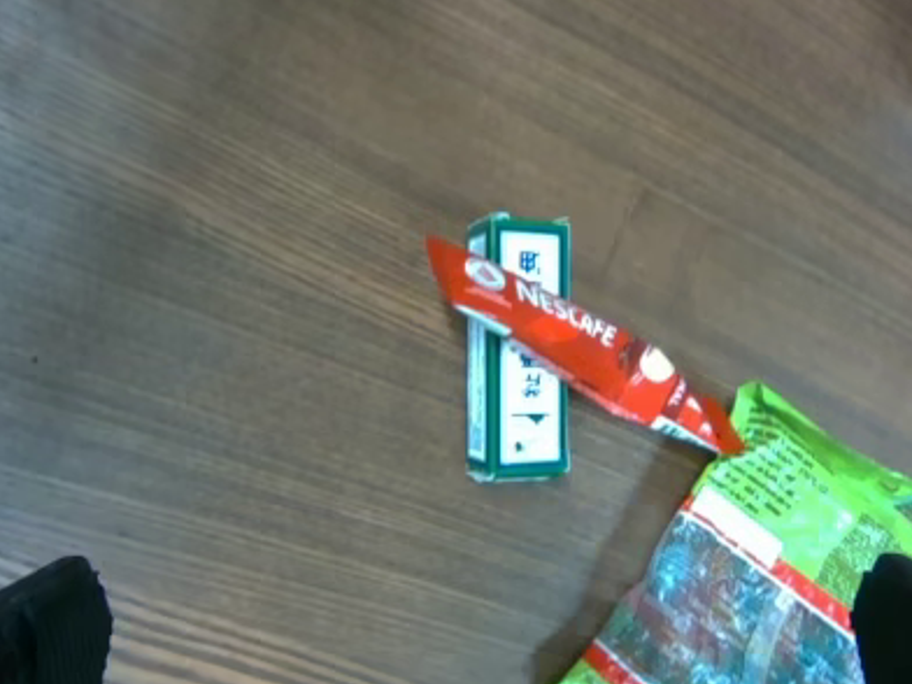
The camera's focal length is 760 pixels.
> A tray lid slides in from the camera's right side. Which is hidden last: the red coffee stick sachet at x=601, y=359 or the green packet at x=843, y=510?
the red coffee stick sachet
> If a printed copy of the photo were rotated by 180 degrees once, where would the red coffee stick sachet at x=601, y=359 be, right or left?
left
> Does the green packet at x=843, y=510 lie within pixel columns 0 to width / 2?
no
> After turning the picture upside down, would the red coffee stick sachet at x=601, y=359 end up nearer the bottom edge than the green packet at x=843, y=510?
yes
